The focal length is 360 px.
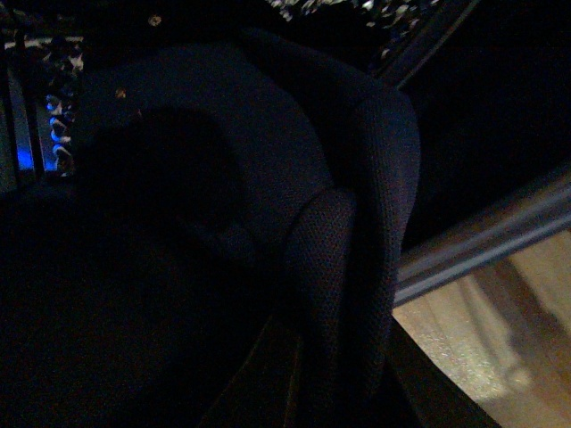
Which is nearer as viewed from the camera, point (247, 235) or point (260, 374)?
point (260, 374)

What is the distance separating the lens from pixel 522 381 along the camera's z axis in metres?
0.521

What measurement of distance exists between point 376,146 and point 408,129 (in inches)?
0.48

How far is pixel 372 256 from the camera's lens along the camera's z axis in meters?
0.069

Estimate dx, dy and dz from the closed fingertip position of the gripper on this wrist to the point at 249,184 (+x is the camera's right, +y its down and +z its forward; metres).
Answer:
(-0.021, -0.028, 0.001)

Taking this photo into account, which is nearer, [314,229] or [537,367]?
[314,229]

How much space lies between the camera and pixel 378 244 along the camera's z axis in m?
0.069

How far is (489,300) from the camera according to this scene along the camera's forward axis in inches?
22.39

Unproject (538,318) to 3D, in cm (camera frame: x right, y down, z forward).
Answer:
(40.3, 15.9, 56.1)

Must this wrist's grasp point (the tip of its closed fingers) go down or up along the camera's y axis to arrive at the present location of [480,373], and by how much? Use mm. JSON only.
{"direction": "down", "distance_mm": 210}

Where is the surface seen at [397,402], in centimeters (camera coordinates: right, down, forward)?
(1.9, 3.2, 6.1)

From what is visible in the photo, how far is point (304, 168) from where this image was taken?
0.093 m

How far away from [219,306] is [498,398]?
575 millimetres

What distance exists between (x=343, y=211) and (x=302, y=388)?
36 mm

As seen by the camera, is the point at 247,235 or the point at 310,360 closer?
the point at 310,360

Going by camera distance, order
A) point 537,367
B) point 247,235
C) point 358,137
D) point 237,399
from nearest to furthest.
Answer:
1. point 237,399
2. point 358,137
3. point 247,235
4. point 537,367

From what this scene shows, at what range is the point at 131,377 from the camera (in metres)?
0.089

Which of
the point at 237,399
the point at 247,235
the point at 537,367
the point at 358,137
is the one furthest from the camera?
the point at 537,367

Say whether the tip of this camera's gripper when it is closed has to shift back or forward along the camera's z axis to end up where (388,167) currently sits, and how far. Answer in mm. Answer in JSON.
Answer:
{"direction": "back", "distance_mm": 27}

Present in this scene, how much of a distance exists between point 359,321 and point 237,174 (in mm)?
59

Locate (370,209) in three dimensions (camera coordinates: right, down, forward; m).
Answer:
(0.017, -0.002, 0.072)

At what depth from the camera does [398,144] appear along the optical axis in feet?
0.257

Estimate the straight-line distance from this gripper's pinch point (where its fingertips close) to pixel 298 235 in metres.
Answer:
0.034

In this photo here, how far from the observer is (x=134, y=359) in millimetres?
92

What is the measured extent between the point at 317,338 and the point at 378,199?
0.099ft

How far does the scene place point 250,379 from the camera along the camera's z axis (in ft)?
0.201
